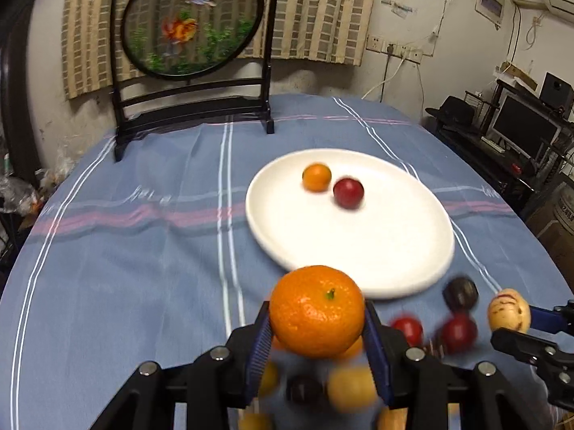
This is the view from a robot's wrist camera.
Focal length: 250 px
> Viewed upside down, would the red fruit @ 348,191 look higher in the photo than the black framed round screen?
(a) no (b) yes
b
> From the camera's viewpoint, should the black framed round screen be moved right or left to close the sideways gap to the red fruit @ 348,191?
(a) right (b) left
a
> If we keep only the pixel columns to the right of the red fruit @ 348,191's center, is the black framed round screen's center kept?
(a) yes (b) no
b
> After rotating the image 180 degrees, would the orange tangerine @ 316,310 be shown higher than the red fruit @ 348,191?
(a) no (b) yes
b
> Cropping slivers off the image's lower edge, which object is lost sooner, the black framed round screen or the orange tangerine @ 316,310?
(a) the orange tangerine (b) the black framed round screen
a
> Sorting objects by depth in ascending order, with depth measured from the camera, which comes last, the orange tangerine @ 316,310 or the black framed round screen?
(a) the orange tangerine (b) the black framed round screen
b
